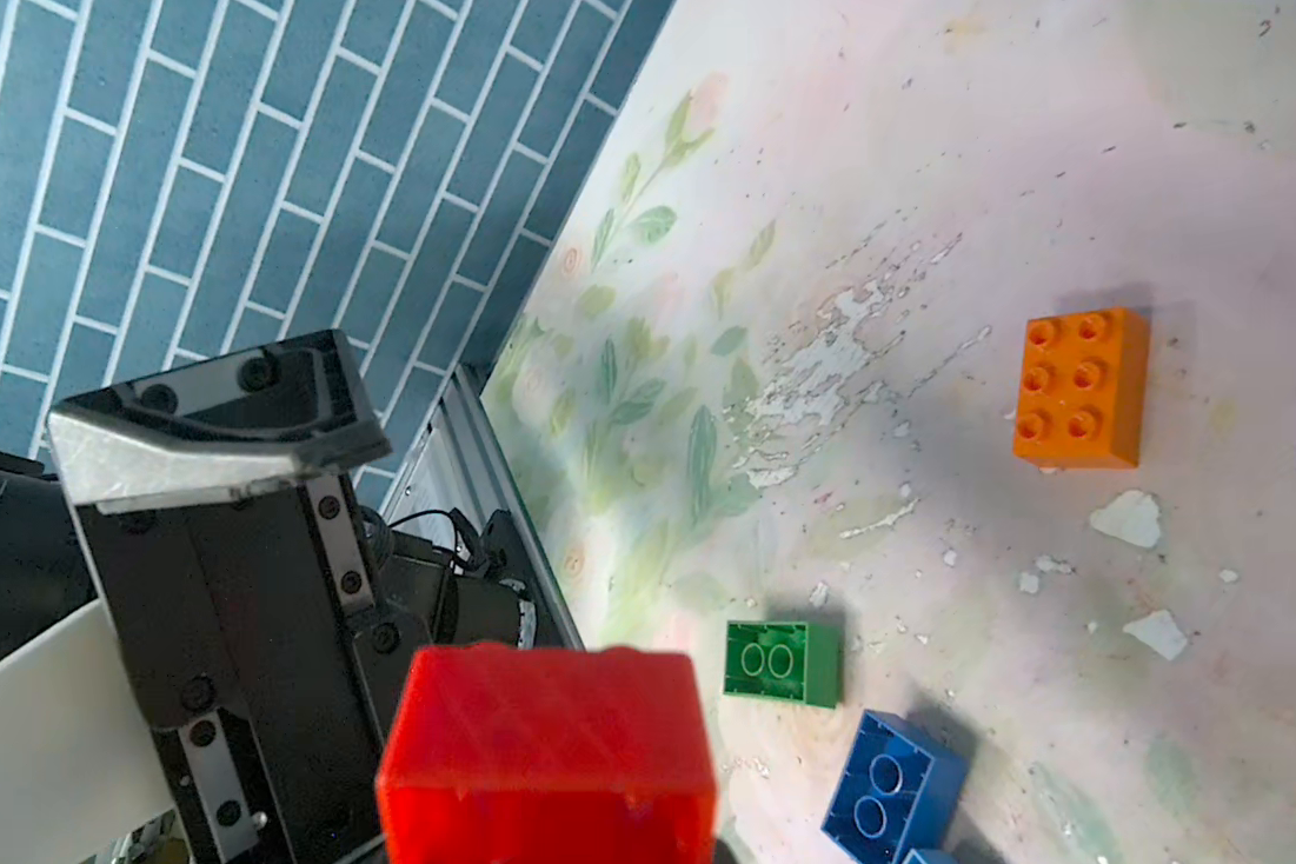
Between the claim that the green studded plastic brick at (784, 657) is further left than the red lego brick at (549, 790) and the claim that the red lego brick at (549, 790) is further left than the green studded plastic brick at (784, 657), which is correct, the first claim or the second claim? the second claim
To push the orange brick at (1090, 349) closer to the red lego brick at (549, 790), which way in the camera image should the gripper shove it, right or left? left
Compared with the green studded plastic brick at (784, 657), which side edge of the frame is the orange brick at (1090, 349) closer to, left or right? right
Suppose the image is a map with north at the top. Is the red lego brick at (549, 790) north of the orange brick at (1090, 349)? no
